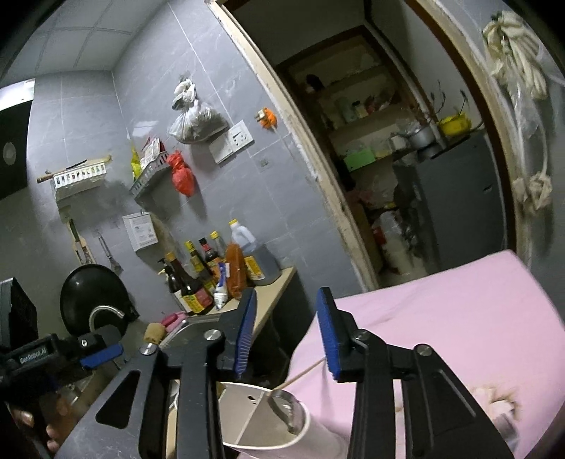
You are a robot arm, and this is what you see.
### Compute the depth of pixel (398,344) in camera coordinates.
268 mm

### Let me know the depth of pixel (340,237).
700 mm

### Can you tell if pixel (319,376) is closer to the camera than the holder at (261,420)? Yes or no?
no

